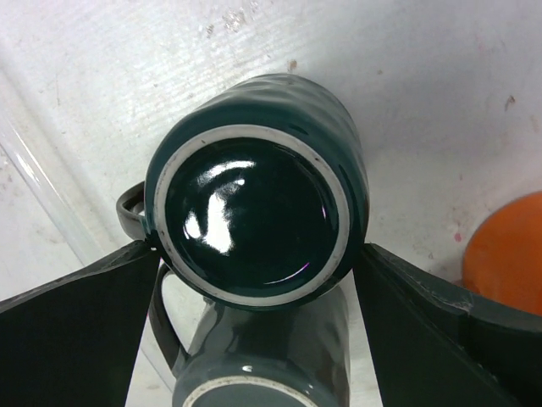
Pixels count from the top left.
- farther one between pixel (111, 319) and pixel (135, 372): pixel (135, 372)
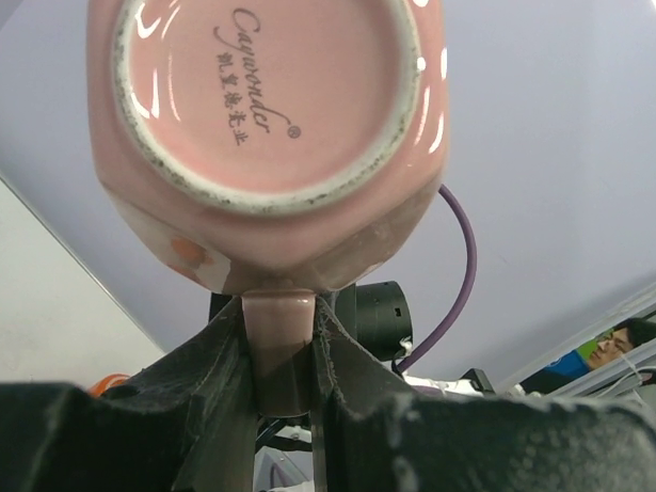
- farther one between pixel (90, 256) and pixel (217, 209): pixel (90, 256)
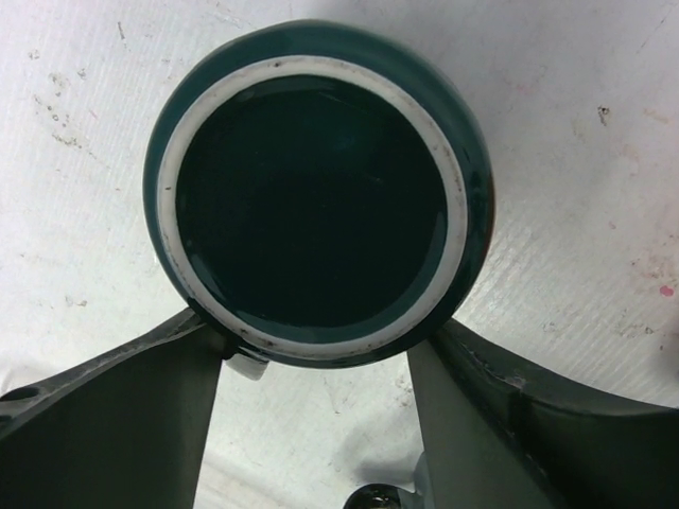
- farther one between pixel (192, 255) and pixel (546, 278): pixel (546, 278)
